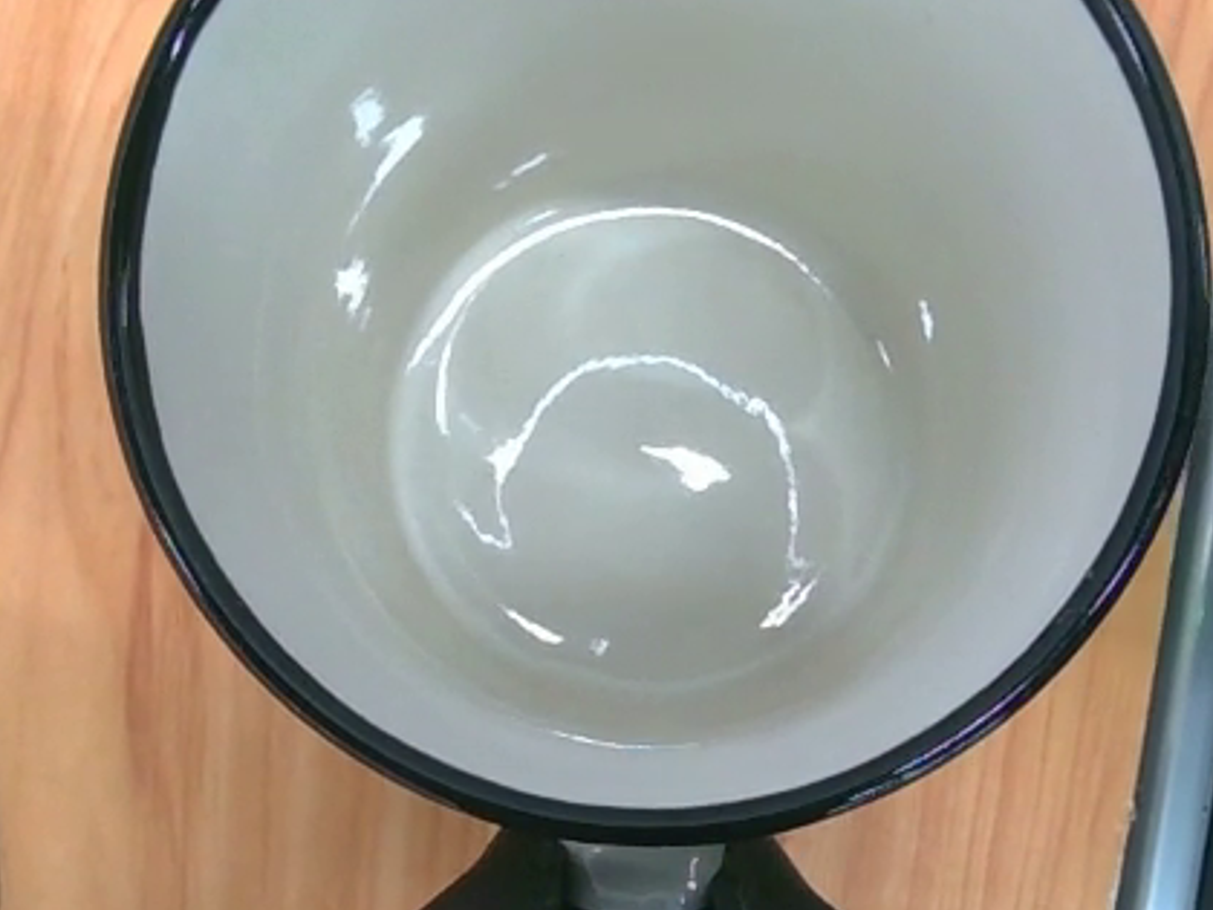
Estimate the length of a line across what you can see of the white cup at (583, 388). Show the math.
Actual span ≈ 8.7 cm
Endpoints: (114, 388), (1197, 388)
Span in the image = 1197 - 114 = 1083 px
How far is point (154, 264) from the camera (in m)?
0.10
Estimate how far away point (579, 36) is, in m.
0.11
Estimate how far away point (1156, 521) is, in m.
0.10
